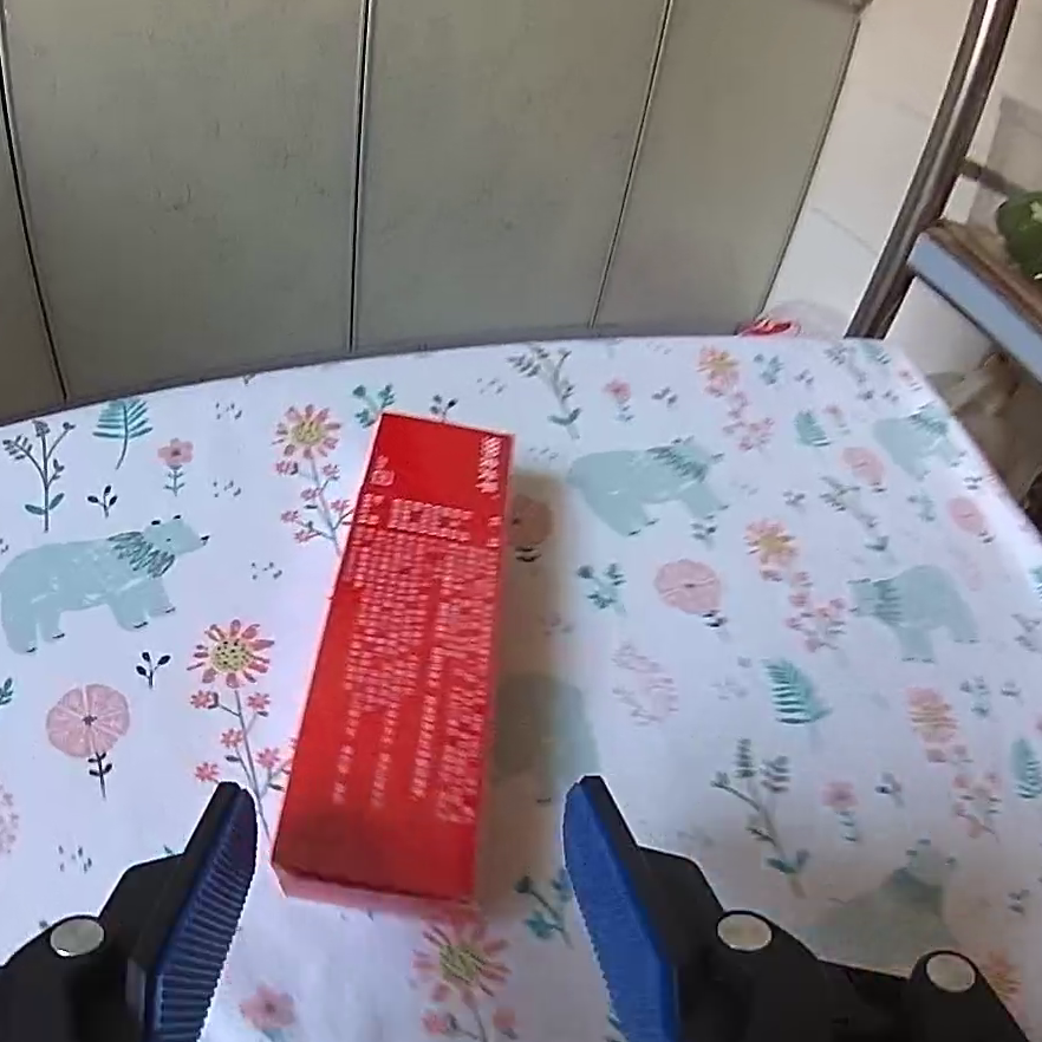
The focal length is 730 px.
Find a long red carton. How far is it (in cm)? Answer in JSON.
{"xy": [377, 826], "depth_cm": 13.8}
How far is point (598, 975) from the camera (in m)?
0.146
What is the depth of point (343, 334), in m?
0.962
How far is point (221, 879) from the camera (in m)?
0.099
